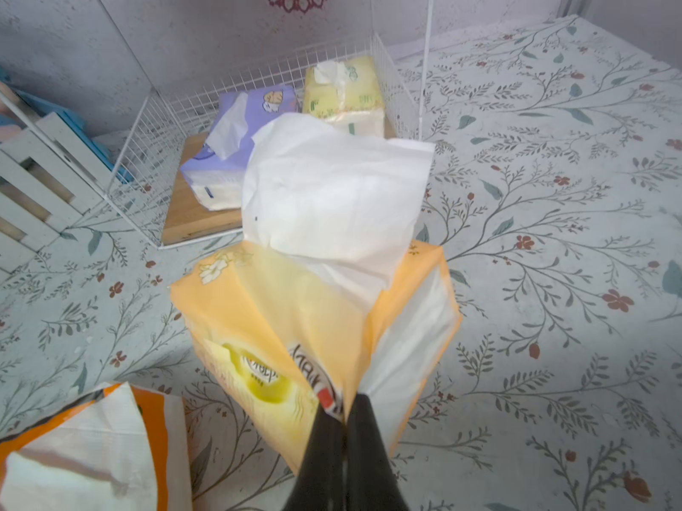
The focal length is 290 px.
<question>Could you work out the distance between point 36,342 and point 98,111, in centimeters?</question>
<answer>Approximately 40.0cm.</answer>
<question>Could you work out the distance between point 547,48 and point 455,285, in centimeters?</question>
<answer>Approximately 43.1cm.</answer>
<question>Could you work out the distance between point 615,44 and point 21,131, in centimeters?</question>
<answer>Approximately 79.2cm.</answer>
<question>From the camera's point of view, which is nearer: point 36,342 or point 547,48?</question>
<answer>Point 36,342.</answer>
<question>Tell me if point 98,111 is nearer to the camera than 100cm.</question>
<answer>Yes.</answer>
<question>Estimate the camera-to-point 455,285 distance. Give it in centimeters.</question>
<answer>Approximately 25.4cm.</answer>
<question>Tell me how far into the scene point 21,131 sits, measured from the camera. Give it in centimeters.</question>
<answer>Approximately 32.9cm.</answer>
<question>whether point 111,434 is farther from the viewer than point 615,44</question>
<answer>No.</answer>
